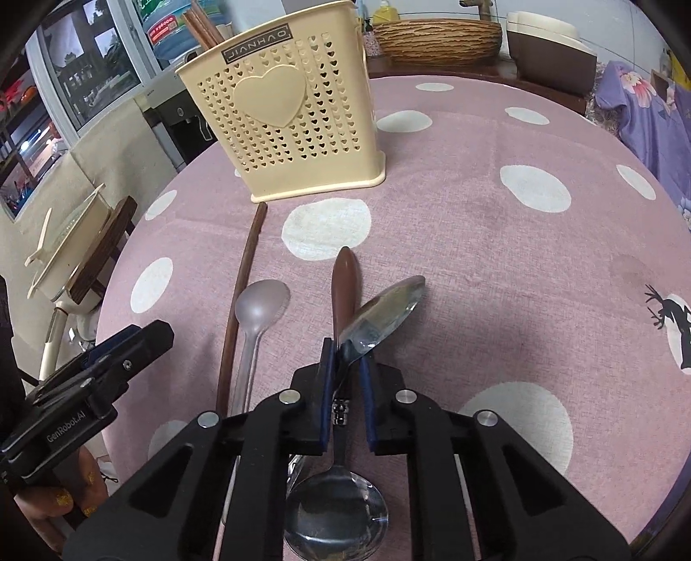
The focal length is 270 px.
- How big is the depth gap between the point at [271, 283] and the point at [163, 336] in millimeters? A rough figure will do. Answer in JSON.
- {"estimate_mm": 52}
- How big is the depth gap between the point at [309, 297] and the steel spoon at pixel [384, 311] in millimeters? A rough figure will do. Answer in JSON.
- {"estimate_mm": 40}
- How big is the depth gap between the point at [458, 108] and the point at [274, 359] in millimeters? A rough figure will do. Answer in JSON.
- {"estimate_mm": 149}
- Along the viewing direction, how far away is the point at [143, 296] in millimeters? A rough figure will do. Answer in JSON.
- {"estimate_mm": 212}
